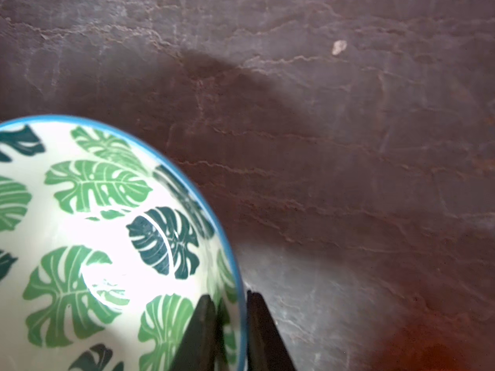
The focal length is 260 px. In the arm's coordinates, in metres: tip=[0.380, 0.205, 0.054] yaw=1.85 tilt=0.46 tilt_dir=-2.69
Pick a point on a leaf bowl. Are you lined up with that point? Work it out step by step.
Leaf bowl: at (60, 253)
Where the gripper would land: (229, 310)
Error right in the picture ≈ -0.082 m
Error up in the picture ≈ 0.009 m
Picture right, in the arm's axes = (cos(yaw), sin(yaw)) = (cos(1.85), sin(1.85)) = (-0.276, 0.961)
Picture up, in the arm's axes = (-sin(yaw), cos(yaw)) = (-0.961, -0.276)
Move = error right * picture right + error up * picture up = -0.082 * (-0.276, 0.961) + 0.009 * (-0.961, -0.276) = (0.014, -0.081) m
New position = tip + move = (0.380, 0.205) + (0.014, -0.081) = (0.394, 0.124) m
Distance to move = sqrt(0.014^2 + (-0.081)^2) = 0.082 m
Lined up (within 0.02 m)? 0.082 >= 0.02, so no
